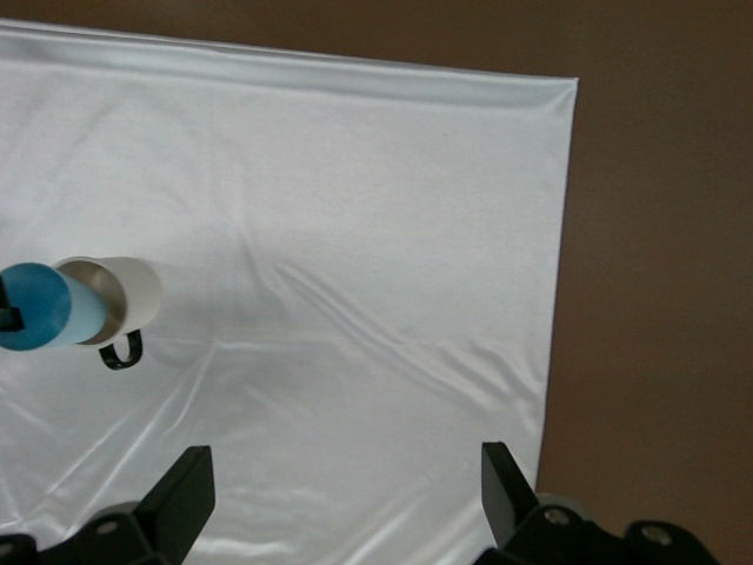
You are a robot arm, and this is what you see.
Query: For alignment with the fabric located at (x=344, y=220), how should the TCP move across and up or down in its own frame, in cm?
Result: Move the gripper 2.5 centimetres to the left and 9.0 centimetres up.
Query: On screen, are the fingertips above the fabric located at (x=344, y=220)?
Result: No.
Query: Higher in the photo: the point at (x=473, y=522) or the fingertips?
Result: In the photo, the fingertips appear higher than the point at (x=473, y=522).
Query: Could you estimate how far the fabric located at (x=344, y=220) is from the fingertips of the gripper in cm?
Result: Around 36.4 centimetres, I'd say.
